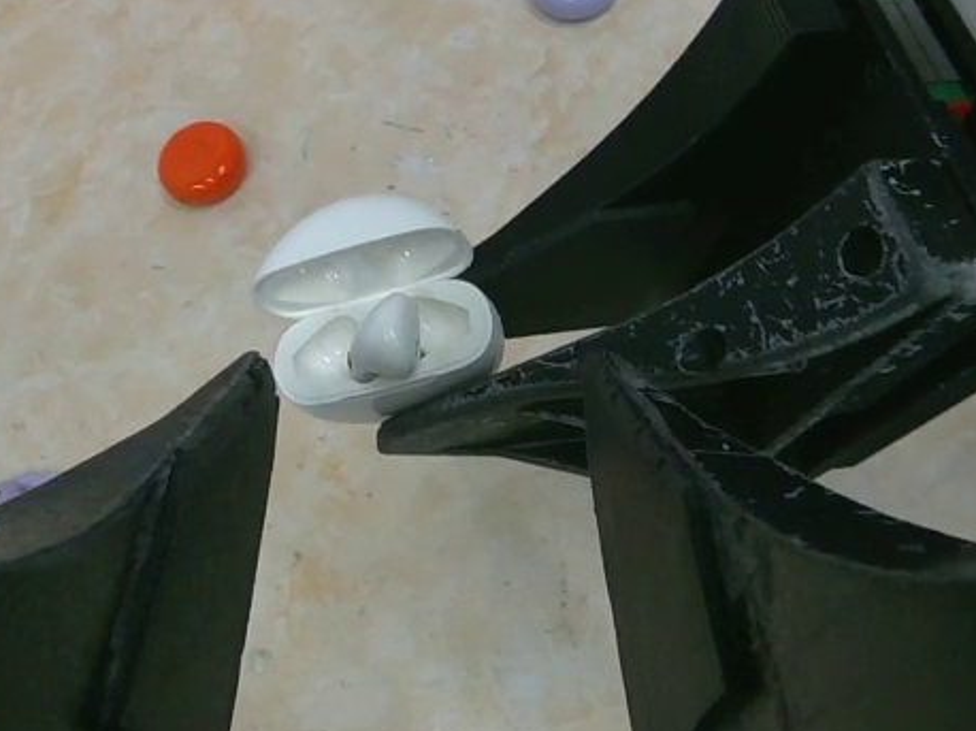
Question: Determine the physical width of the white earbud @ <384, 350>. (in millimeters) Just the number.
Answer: 13

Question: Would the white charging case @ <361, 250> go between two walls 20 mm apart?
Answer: no

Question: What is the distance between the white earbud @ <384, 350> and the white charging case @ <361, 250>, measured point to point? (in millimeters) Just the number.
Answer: 20

